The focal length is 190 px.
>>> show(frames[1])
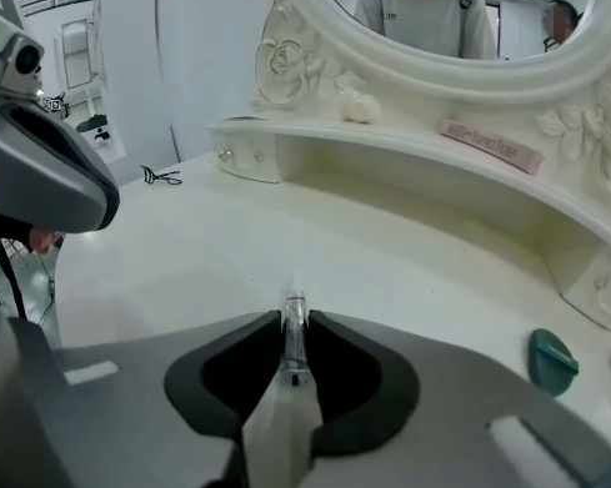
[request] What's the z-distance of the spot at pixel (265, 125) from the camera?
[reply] 7.8 in
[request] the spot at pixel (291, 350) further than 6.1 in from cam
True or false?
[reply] False
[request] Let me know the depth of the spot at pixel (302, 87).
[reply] 9.8 in
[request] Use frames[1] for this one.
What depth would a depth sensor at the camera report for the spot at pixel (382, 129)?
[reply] 6.7 in
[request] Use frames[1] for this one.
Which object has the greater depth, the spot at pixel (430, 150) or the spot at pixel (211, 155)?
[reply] The spot at pixel (211, 155)
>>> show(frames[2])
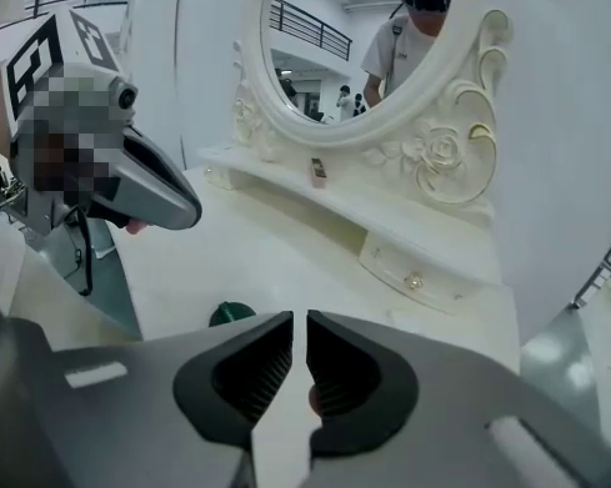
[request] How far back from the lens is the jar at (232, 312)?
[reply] 8.1 in
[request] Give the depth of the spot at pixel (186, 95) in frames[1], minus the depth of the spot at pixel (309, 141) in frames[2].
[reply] 5.3 in
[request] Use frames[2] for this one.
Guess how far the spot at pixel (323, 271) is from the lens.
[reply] 11.3 in
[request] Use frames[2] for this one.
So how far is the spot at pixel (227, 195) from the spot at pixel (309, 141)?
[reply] 10.1 in
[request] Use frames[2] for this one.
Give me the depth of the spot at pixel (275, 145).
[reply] 17.4 in
